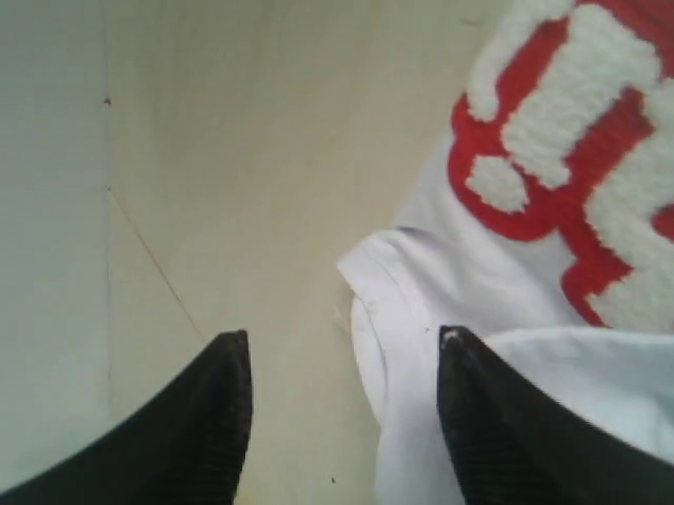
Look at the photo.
Please say whether the red letters located at [569, 138] lies to the right of the robot's hand.
Yes.
Along the line the hand is pointing, how far ahead of the fingertips does the red letters located at [569, 138] lie? In metres, please. Roughly is fine. Leave out the unit.
0.03
The red letters located at [569, 138]: does the gripper go up or down in its camera picture to point straight at it?
up
